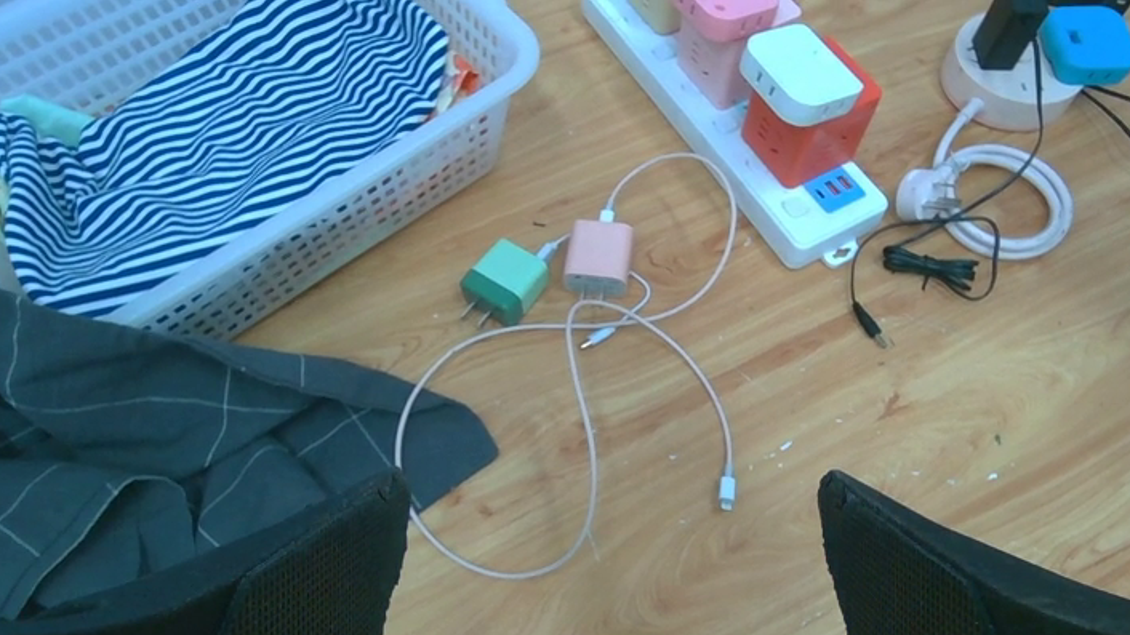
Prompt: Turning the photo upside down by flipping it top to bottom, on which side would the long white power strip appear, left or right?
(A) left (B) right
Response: B

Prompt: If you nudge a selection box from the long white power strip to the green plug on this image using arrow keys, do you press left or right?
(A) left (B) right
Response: A

